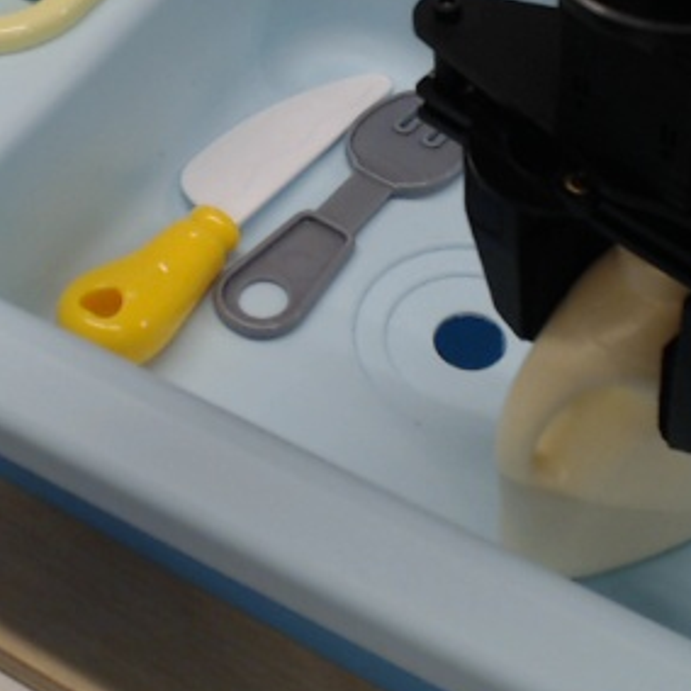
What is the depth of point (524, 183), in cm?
25.8
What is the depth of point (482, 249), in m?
0.28
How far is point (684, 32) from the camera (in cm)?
19.3
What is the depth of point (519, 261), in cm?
26.9
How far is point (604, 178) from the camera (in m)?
0.23
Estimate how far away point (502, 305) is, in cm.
28.8
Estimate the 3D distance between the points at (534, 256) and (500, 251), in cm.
0.6
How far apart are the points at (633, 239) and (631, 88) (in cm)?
4.5
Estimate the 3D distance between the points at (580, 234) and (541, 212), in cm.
2.8
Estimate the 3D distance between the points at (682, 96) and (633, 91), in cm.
0.9
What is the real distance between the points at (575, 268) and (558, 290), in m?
0.006
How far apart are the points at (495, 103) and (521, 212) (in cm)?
2.0
